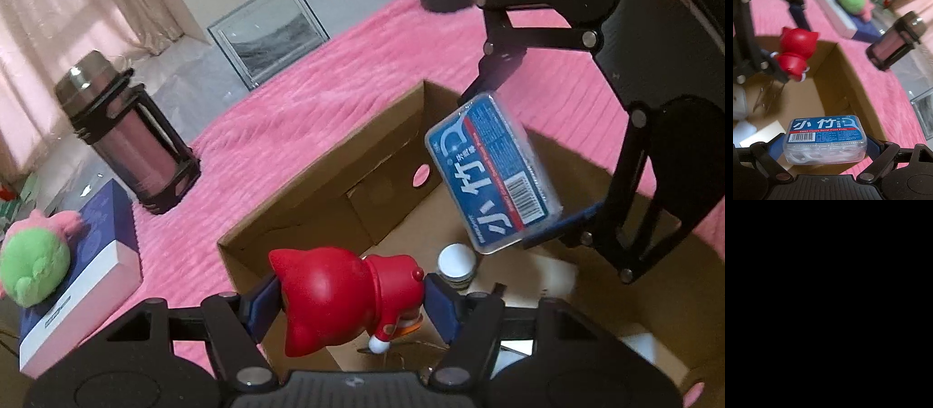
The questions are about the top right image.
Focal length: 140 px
Q: In this picture, how far from the camera is the point at (883,165)?
(1) 43mm (2) 67mm
A: (2)
Q: Guess how far the point at (882,67) is from the lens.
(1) 2527mm (2) 1180mm (3) 551mm (4) 5411mm
A: (3)
Q: The point at (872,118) is how far from the camera?
(1) 208mm (2) 362mm (3) 629mm
A: (1)
Q: How far does the camera sit from the point at (813,136)?
(1) 102mm (2) 454mm (3) 216mm (4) 957mm
A: (1)
Q: More than 1000mm between the camera and the point at (844,25)?
(1) Yes (2) No
A: (2)
Q: Nearer to camera: the point at (891,101), or the point at (841,156)?
(1) the point at (841,156) (2) the point at (891,101)
A: (1)
Q: Based on this photo, what's the distance between the point at (883,165) and the point at (841,156)?
(1) 71mm (2) 37mm
A: (2)
